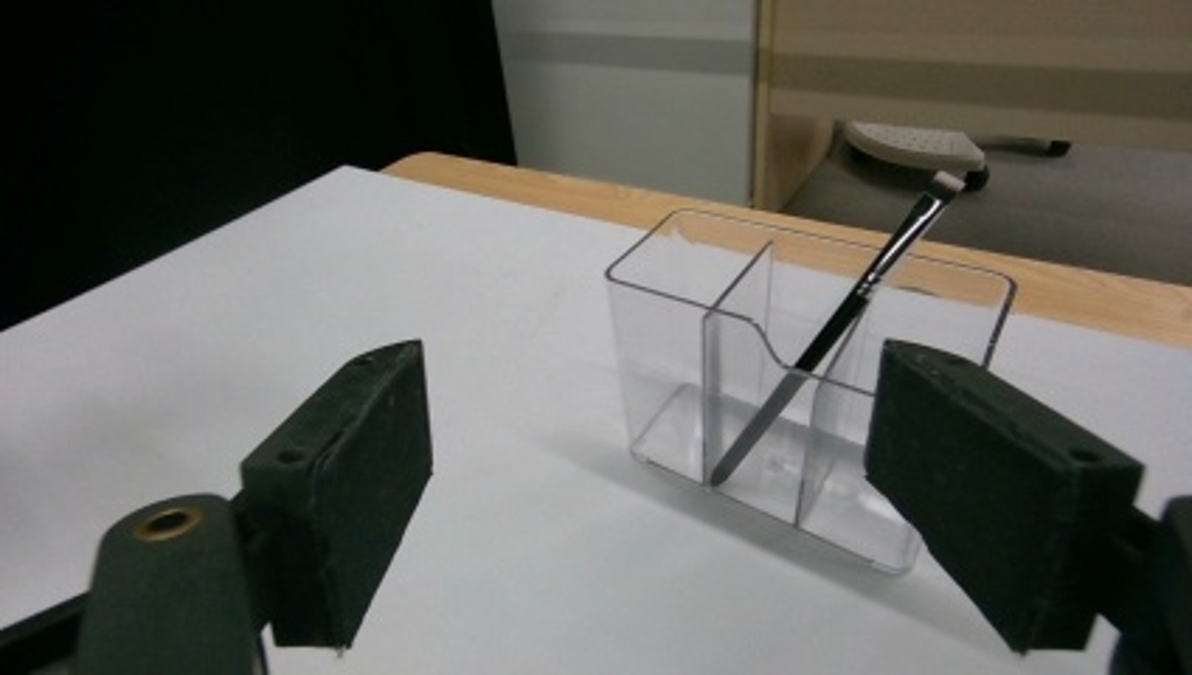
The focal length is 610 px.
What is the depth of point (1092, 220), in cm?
148.3
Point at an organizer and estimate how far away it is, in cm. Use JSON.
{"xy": [729, 288], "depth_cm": 22.1}
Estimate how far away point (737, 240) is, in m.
0.252
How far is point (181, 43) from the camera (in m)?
1.159
